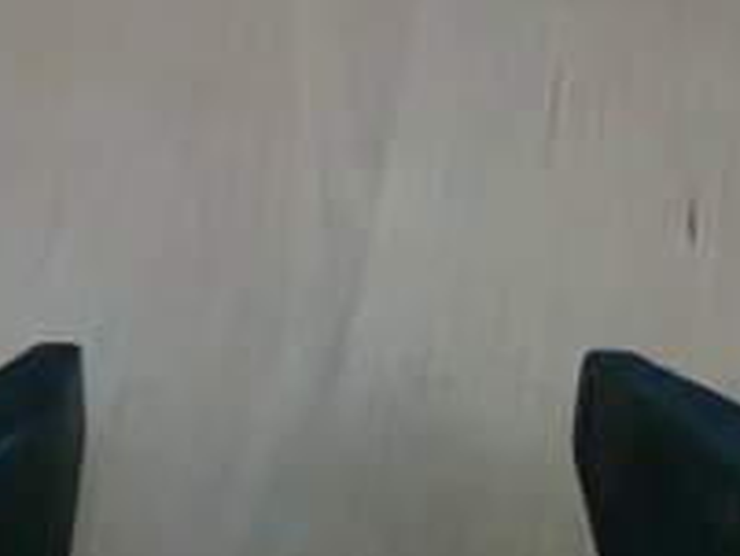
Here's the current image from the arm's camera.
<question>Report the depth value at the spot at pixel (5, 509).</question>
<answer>8 centimetres.</answer>
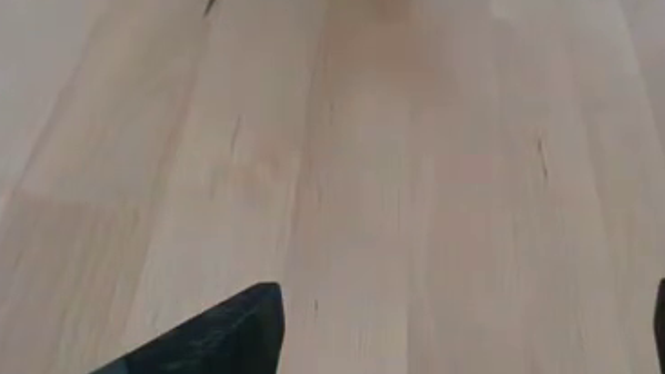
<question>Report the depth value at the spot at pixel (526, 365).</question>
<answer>21 centimetres.</answer>
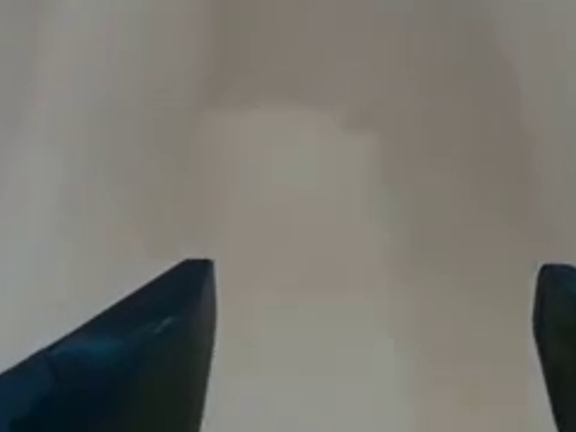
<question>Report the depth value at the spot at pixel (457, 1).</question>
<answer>25 centimetres.</answer>
